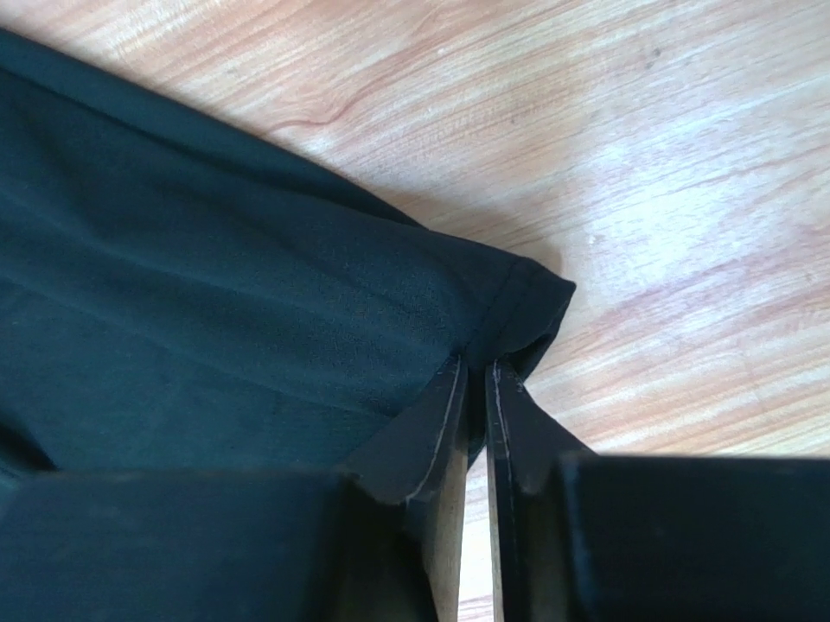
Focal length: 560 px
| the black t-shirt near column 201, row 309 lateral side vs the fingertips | left |
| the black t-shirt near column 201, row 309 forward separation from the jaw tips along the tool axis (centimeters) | 3 |
